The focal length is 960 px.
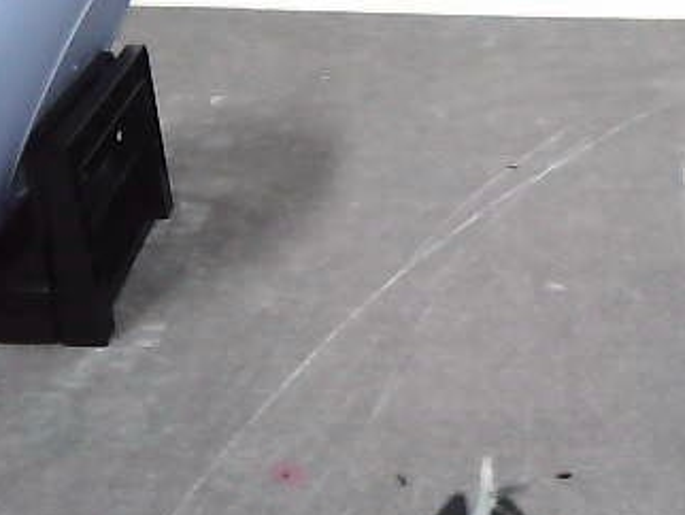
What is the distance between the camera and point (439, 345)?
367mm

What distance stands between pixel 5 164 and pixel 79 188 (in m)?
0.033

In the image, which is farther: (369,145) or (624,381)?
(369,145)

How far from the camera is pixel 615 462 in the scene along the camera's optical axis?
11.95 inches

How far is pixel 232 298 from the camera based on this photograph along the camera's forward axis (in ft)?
1.322

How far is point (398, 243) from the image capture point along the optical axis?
44.0 centimetres

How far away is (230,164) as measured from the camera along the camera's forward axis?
0.517m

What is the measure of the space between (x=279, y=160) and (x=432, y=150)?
82mm

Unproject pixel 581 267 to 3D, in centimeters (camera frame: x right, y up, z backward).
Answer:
(10.5, -0.4, -41.5)

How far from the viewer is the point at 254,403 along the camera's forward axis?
341 millimetres

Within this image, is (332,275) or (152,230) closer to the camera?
(332,275)

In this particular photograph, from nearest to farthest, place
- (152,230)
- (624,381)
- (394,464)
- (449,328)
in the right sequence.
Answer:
(394,464), (624,381), (449,328), (152,230)

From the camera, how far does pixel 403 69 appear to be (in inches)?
25.39

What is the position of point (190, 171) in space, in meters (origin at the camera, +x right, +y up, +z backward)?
(-0.076, 0.043, -0.513)

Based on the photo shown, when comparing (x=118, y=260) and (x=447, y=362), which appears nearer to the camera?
(x=447, y=362)

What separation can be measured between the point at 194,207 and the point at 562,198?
0.179 metres

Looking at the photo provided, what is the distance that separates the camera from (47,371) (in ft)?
1.194

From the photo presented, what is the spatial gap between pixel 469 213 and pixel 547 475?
0.187 m

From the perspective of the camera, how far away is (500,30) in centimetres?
71.8

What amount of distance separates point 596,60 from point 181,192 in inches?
12.57

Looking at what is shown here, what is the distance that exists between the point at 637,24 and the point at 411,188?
342mm

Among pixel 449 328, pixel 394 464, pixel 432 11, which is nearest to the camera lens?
pixel 394 464

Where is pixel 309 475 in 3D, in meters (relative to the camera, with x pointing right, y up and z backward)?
(-0.011, -0.070, -0.307)
